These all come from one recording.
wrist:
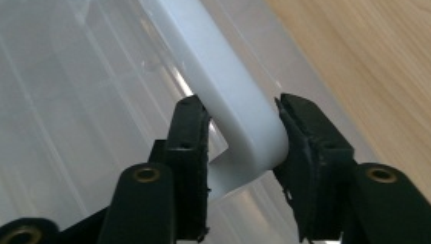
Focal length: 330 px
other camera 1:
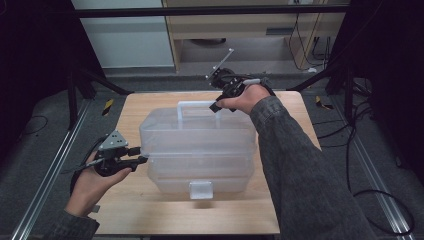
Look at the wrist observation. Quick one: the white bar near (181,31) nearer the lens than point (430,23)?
yes
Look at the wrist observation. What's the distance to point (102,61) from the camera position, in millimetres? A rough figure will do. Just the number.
317
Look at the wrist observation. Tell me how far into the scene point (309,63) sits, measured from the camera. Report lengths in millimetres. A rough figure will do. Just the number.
361
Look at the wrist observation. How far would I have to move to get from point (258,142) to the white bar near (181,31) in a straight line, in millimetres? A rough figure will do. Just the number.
41
